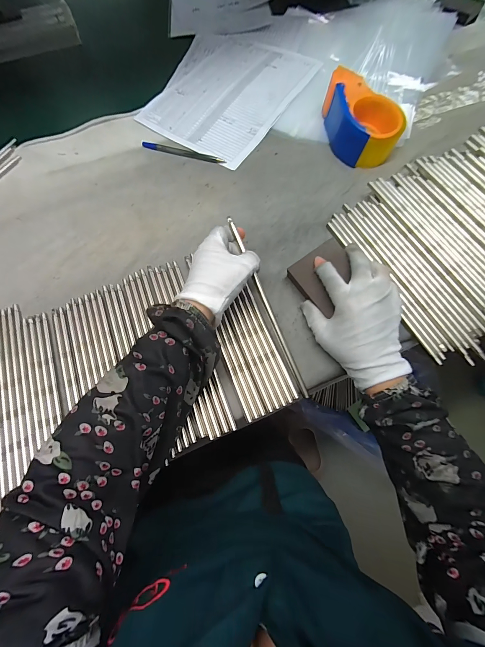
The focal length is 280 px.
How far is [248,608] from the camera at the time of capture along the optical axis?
0.176 meters

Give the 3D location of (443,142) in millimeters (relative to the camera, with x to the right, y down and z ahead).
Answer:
(328, -296, 454)

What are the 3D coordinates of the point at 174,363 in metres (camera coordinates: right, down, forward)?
(-0.061, 0.035, 0.247)

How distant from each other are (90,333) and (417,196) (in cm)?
47.4

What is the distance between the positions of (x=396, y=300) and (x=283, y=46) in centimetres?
57.1

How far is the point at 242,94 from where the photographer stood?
49.2 centimetres

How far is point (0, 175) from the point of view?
0.439 meters

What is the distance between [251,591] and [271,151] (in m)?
0.528

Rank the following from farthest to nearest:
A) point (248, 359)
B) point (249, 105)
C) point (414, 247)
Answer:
point (249, 105) → point (414, 247) → point (248, 359)

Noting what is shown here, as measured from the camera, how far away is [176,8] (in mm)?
611

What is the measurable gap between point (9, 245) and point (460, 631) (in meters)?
0.612

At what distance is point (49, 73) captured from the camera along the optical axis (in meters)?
0.548

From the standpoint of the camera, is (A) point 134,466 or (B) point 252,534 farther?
(B) point 252,534

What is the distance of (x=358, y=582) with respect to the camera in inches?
8.89

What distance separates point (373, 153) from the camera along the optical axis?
0.418 meters

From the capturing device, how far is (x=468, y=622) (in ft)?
0.638

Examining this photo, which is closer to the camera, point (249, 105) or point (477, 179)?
point (477, 179)

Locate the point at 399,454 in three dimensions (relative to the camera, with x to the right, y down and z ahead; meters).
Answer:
(0.157, 0.130, 0.278)

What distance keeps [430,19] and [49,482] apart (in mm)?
893

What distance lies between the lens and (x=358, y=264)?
30.7cm

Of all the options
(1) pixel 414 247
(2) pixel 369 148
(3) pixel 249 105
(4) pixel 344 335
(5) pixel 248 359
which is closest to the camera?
(4) pixel 344 335

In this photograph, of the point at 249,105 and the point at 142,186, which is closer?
the point at 142,186

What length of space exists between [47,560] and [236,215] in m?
0.395
